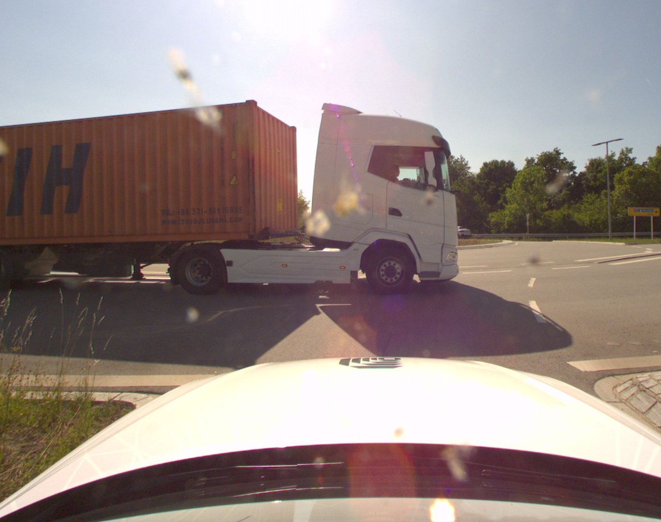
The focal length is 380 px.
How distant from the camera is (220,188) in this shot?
8.14m

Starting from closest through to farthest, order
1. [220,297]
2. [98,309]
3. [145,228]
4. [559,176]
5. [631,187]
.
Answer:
[98,309], [220,297], [145,228], [631,187], [559,176]

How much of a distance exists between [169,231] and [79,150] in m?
2.96

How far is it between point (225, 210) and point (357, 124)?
10.9ft

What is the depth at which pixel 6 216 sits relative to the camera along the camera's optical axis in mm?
9885

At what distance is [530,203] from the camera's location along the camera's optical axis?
1647 inches

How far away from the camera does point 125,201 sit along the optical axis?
8844mm

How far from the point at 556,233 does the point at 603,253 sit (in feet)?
97.5

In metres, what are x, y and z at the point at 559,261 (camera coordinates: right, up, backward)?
(8.15, -0.01, -12.83)

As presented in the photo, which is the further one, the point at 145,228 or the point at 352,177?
the point at 145,228

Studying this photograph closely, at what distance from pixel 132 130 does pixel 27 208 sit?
342 cm

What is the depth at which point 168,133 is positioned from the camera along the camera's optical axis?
838 centimetres

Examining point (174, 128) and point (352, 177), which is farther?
point (174, 128)

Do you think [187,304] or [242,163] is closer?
[187,304]

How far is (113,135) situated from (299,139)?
4.46 meters

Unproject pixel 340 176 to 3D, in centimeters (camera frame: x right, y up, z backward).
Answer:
(23, 173, -765)

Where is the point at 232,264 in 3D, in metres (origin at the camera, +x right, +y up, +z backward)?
(-2.00, -0.04, -8.22)

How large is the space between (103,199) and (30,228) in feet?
7.21

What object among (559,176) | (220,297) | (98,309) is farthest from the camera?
(559,176)

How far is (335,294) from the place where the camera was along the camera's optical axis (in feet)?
25.5

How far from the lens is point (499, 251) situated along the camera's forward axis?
1748cm

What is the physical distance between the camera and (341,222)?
774cm

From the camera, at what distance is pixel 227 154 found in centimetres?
803
